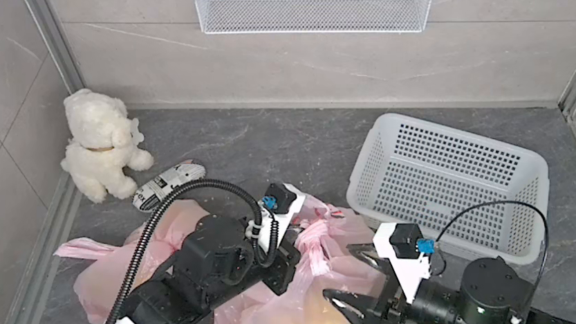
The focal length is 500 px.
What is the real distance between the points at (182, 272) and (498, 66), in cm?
91.5
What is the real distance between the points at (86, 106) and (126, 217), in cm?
24.2
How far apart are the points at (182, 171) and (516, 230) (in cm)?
68.1
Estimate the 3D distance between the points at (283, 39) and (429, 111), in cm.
39.5
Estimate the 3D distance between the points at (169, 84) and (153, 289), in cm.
74.5
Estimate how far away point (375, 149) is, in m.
1.045
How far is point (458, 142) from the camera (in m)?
1.046
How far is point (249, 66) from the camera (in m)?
1.174
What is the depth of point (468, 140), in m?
1.039
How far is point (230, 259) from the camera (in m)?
0.576
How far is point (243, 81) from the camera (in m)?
1.244
